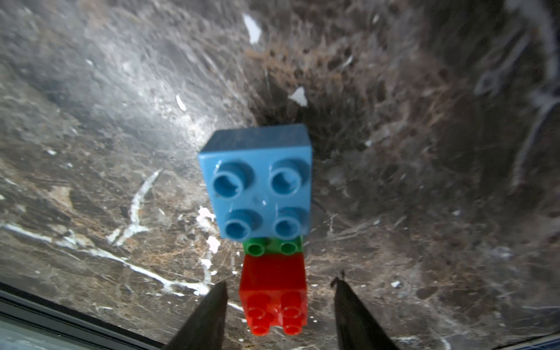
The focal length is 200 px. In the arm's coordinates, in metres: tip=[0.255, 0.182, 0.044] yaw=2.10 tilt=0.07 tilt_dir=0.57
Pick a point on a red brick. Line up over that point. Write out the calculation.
Red brick: pixel (272, 288)
Spot straight below the gripper: (278, 291)
Offset right in the image ≈ -0.003 m
Offset up in the image ≈ 0.007 m
Image right, in the arm's axes = (cos(yaw), sin(yaw)) = (cos(2.10), sin(2.10)) = (-0.505, 0.863)
Image up, in the arm's axes = (-sin(yaw), cos(yaw)) = (-0.863, -0.505)
Move = offset right * image right + offset up * image up = -0.003 * (-0.505, 0.863) + 0.007 * (-0.863, -0.505) = (-0.005, -0.006) m
New position = tip + move = (0.255, 0.182) + (-0.005, -0.006) = (0.250, 0.176) m
Distance to move = sqrt((-0.005)^2 + (-0.006)^2) = 0.008 m
Lined up before moving (within 0.02 m)? 0.008 < 0.02, so yes
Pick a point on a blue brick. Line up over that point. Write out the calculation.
Blue brick: pixel (257, 182)
Spot straight below the gripper: (278, 291)
Offset right in the image ≈ -0.007 m
Offset up in the image ≈ 0.062 m
Image right, in the arm's axes = (cos(yaw), sin(yaw)) = (cos(2.10), sin(2.10)) = (-0.505, 0.863)
Image up, in the arm's axes = (-sin(yaw), cos(yaw)) = (-0.863, -0.505)
Move = offset right * image right + offset up * image up = -0.007 * (-0.505, 0.863) + 0.062 * (-0.863, -0.505) = (-0.050, -0.037) m
New position = tip + move = (0.255, 0.182) + (-0.050, -0.037) = (0.205, 0.145) m
Distance to move = sqrt((-0.050)^2 + (-0.037)^2) = 0.062 m
Lined up before moving (within 0.02 m)? 0.062 >= 0.02, so no
